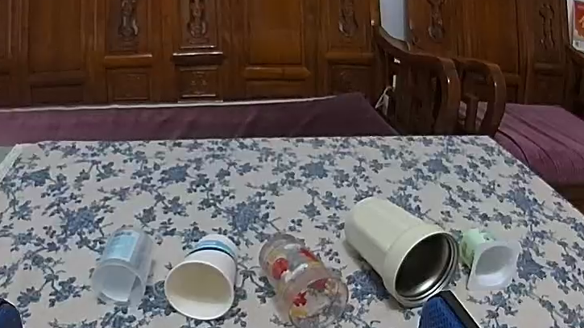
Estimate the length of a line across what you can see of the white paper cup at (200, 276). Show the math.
Real size: about 6.9 cm
Edges: (168, 274), (236, 280)
Size in pixels = sqrt((236 - 168)^2 + (280 - 274)^2) = 68 px
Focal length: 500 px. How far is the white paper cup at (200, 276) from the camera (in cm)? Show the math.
Depth = focal length * real size / size in pixels = 500 * 6.9 / 68 = 50.7 cm
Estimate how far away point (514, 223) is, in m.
0.652
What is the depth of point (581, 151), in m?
1.095
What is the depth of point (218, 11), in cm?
154.0
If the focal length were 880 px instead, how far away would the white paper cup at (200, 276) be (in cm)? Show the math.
Depth = focal length * real size / size in pixels = 880 * 6.9 / 68 = 89.3 cm
